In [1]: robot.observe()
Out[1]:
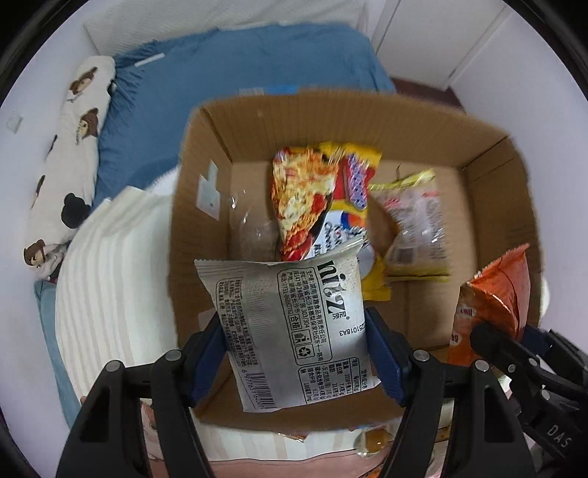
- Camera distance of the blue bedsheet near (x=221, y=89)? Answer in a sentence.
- Looking through the camera, the blue bedsheet near (x=221, y=89) is about 65 centimetres away.
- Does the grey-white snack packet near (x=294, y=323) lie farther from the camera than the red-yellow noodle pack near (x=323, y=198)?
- No.
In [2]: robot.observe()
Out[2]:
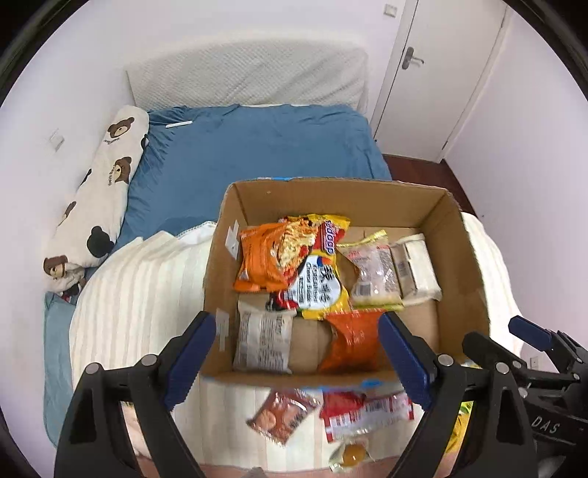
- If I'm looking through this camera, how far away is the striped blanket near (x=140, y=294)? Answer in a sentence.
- From the look of it, the striped blanket near (x=140, y=294) is 28 centimetres from the camera.
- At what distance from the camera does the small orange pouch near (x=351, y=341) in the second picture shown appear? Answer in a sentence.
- Measured from the camera, the small orange pouch near (x=351, y=341) in the second picture shown is 24 centimetres away.
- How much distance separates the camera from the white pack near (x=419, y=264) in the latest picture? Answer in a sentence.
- The range from the camera to the white pack near (x=419, y=264) in the latest picture is 28 centimetres.
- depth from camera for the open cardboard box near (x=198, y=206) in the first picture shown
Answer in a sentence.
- Seen from the camera, the open cardboard box near (x=198, y=206) in the first picture shown lies at a depth of 16 centimetres.
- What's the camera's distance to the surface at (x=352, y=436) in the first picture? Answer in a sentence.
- The estimated depth of the surface at (x=352, y=436) in the first picture from the camera is 20 centimetres.
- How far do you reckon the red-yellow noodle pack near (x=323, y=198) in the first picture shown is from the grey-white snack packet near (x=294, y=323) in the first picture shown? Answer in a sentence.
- A string stretched from the red-yellow noodle pack near (x=323, y=198) in the first picture shown to the grey-white snack packet near (x=294, y=323) in the first picture shown would measure 12 centimetres.
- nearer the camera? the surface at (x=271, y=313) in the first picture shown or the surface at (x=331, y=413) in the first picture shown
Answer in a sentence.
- Of the surface at (x=271, y=313) in the first picture shown and the surface at (x=331, y=413) in the first picture shown, the lower depth value goes to the surface at (x=271, y=313) in the first picture shown.
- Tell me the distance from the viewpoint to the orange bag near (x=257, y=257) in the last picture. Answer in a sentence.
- Looking through the camera, the orange bag near (x=257, y=257) in the last picture is about 27 centimetres away.
